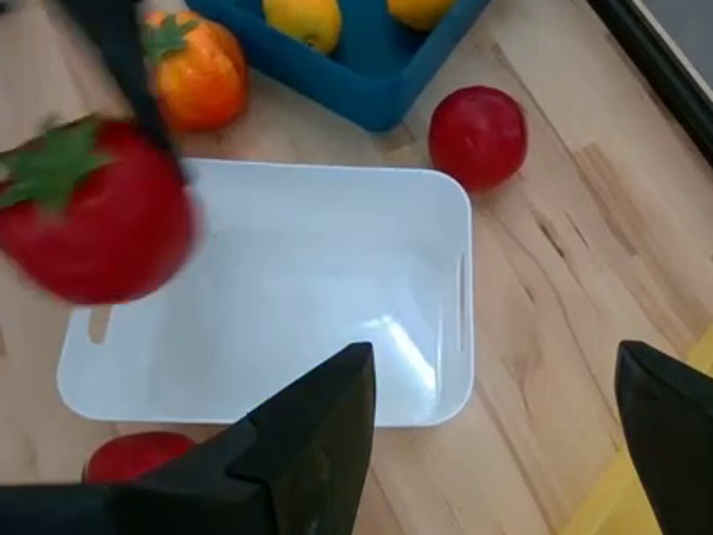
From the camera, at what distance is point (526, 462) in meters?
0.334

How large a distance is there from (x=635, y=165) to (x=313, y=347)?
0.270m

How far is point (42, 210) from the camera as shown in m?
0.203

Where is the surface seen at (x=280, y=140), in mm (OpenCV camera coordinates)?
(-53, -91, 423)

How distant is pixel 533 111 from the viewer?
0.426m

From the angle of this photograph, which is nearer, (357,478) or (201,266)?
(357,478)

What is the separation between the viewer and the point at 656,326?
360mm

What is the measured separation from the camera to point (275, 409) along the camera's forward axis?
80 mm

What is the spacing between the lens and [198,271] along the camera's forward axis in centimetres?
38.4

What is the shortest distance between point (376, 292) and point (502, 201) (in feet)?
0.370

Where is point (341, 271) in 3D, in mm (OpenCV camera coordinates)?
(-8, 3, 379)

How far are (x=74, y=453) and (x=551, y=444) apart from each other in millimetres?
279

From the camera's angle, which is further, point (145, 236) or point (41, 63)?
point (41, 63)

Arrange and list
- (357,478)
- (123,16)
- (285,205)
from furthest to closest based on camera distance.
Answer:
(285,205)
(123,16)
(357,478)

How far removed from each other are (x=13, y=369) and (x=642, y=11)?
0.517 metres

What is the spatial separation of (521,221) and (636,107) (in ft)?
0.472

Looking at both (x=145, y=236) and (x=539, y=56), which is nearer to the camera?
(x=145, y=236)

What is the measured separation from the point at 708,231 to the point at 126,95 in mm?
377

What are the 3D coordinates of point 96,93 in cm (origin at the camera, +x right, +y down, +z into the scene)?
(-18.5, -12.6, 44.2)

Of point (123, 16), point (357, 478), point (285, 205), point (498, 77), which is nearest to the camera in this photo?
point (357, 478)

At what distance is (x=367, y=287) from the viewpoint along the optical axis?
0.375 m

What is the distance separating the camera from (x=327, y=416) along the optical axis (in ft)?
0.256

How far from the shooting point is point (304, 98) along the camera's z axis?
43.6 cm
